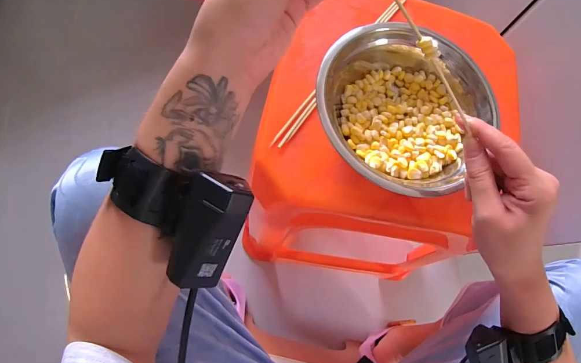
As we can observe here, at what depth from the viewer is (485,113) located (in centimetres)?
30.6

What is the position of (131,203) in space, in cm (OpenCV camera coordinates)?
(-9.4, 1.0, 19.5)

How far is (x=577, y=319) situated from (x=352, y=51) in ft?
1.193

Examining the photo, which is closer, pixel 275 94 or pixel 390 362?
pixel 275 94

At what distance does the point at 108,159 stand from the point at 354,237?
25.47 inches

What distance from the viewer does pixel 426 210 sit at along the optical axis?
12.80 inches

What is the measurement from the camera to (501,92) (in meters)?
0.365

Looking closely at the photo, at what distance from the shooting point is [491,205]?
8.49 inches

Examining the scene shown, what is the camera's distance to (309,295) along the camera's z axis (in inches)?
29.95

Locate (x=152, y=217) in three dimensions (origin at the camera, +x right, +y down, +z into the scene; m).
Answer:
(-0.084, 0.019, 0.203)

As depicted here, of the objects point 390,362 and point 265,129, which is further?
point 390,362

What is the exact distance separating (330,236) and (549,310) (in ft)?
1.886

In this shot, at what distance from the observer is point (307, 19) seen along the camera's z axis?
14.86 inches

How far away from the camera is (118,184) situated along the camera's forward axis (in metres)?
0.202

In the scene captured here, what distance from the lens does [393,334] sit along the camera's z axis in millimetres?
608

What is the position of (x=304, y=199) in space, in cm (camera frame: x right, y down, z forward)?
(1.3, 1.7, 33.3)

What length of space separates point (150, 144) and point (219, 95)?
0.049 m

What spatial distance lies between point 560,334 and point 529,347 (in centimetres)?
3.2

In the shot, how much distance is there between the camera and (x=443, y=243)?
388mm

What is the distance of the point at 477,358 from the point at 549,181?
16.1 centimetres
